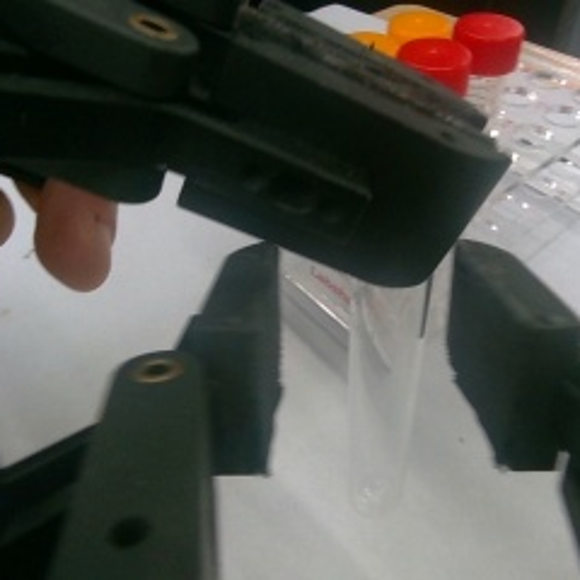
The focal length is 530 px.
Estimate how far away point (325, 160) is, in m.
0.06
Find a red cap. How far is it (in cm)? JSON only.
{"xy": [486, 30], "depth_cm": 15.2}
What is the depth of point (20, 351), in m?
0.24
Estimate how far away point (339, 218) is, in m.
0.07
